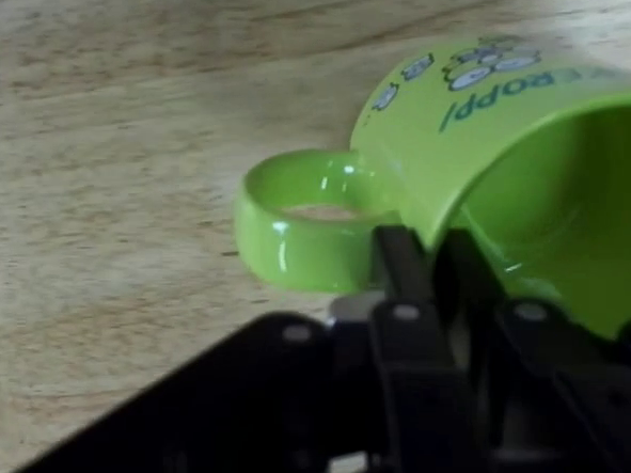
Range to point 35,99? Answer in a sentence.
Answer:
I'd estimate 258 mm.
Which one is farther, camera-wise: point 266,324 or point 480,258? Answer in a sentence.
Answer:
Point 480,258 lies farther out.
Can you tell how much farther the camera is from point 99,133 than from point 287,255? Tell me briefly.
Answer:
Something like 82 mm.
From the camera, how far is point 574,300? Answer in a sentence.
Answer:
I'd estimate 230 mm.
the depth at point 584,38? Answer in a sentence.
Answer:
The camera is 251 mm from point 584,38.
